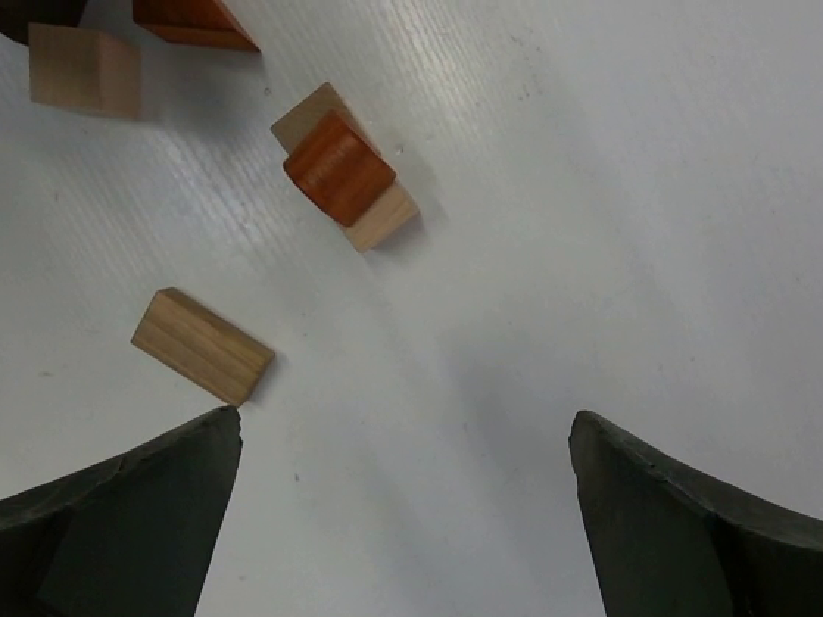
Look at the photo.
(1) For the slowest grab of the tan bar, should the gripper parked at the right or left edge of the picture be used?
Solution: right
(2) Sweeping a vertical line from the image's left edge toward its right, would it reach the tan bar before the reddish block at (340, 165)?
Solution: yes
